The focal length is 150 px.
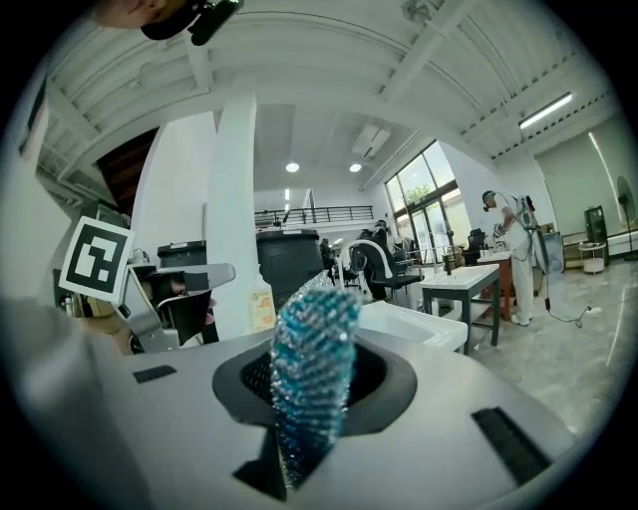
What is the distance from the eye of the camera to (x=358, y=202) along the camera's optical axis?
21.505 ft

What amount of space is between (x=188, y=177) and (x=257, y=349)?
2.37 meters

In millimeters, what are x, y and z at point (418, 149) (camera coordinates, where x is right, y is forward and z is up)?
(3415, 4030, 3536)

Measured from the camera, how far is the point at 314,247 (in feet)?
3.77

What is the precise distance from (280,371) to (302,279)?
1.01 m

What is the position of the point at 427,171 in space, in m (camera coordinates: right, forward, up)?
(3.625, 4.049, 2.707)

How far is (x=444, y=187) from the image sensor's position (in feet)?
11.70

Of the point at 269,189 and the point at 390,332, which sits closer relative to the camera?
the point at 390,332

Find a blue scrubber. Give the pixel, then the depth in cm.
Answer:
(311, 369), 5.9 cm

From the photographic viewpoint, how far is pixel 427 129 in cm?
150.5

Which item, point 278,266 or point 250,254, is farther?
point 278,266

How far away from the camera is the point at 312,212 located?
632.1cm

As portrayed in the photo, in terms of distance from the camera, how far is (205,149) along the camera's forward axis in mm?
1847

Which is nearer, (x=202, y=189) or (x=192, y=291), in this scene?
(x=192, y=291)

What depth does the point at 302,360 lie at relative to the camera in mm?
61

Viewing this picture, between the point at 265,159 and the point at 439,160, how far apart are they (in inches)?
236.80

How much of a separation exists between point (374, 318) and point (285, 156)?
19.840 ft

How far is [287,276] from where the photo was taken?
40.00 inches
